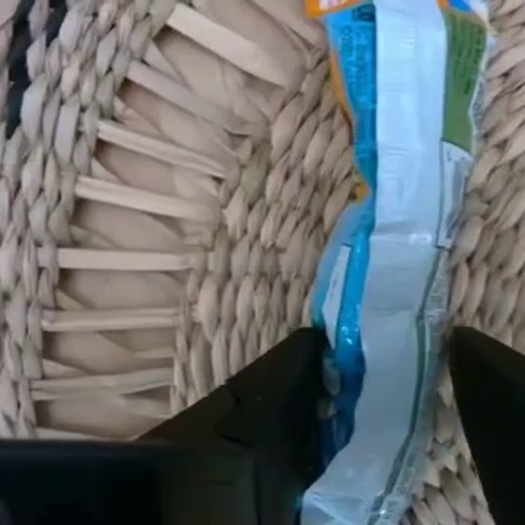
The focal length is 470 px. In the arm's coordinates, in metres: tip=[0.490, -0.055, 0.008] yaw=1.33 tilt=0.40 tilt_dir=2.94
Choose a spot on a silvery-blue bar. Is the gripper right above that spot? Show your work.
Silvery-blue bar: at (391, 219)
Spot straight below the gripper: (373, 349)
Gap right in the picture: about 0.002 m
Gap up in the picture: about 0.026 m
Picture right, in the arm's axes = (cos(yaw), sin(yaw)) = (cos(1.33), sin(1.33)) = (0.238, 0.971)
Picture up, in the arm's axes = (-sin(yaw), cos(yaw)) = (-0.971, 0.238)
Move = gap right * picture right + gap up * picture up = 0.002 * (0.238, 0.971) + 0.026 * (-0.971, 0.238) = (-0.025, 0.008) m
New position = tip + move = (0.490, -0.055) + (-0.025, 0.008) = (0.465, -0.047) m
Distance to move = sqrt((-0.025)^2 + 0.008^2) = 0.026 m
Lined up (within 0.02 m)? 0.026 >= 0.02, so no
